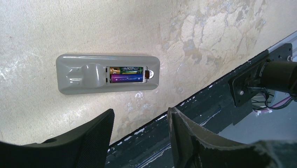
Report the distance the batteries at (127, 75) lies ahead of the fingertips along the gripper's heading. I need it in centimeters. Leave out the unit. 6.3
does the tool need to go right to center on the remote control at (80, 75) No
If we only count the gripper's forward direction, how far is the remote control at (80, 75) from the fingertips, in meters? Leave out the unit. 0.046
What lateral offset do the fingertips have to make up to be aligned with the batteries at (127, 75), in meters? left by 0.023
